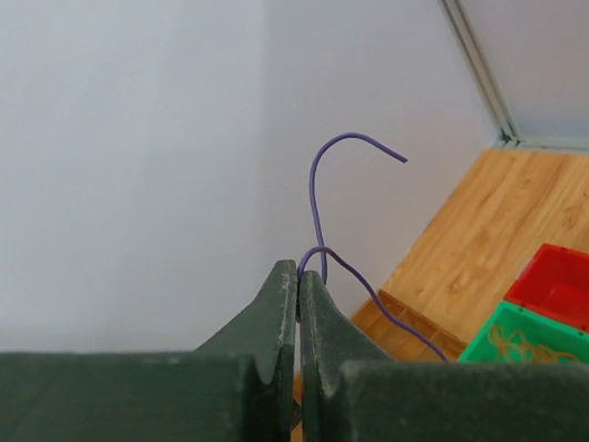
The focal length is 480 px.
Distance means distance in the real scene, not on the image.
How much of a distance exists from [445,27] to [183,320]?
76.6 centimetres

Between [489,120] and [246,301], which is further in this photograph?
[489,120]

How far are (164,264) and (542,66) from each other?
2.649 feet

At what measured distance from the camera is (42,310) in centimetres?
65.2

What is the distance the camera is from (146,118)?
679mm

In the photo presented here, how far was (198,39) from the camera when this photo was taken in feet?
2.29

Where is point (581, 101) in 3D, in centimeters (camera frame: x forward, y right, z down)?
(93.3, 56.9, -23.6)

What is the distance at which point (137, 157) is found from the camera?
68.3 cm

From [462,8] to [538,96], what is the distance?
24.4cm

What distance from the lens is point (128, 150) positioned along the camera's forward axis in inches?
26.55

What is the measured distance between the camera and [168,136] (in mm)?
702

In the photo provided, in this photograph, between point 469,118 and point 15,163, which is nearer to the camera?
point 15,163

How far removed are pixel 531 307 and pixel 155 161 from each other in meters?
0.58

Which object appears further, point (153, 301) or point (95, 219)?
point (153, 301)

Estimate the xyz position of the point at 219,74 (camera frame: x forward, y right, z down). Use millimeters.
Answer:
(727, -113, -223)

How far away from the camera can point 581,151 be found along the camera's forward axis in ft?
3.16

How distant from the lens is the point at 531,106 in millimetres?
1027

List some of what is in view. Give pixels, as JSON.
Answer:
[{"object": "thin purple wire", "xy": [312, 182]}]
